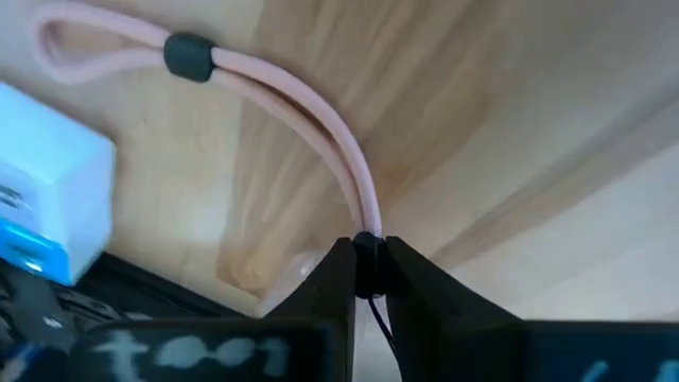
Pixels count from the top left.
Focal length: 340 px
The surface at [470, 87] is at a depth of 9 cm.
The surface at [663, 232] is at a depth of 11 cm.
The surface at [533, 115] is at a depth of 9 cm.
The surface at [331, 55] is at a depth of 9 cm.
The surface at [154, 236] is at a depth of 19 cm.
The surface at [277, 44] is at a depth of 9 cm.
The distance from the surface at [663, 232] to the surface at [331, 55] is 12 cm.
